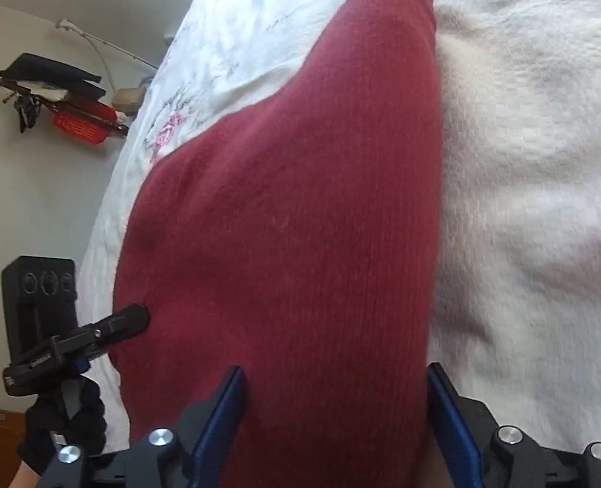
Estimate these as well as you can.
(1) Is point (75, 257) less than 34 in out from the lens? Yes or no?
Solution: no
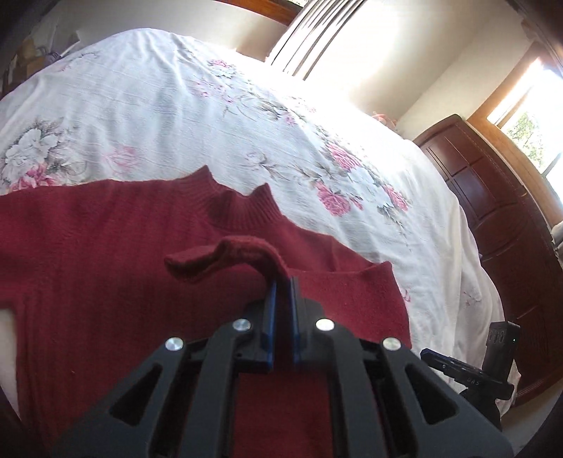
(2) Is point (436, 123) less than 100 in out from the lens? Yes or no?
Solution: yes
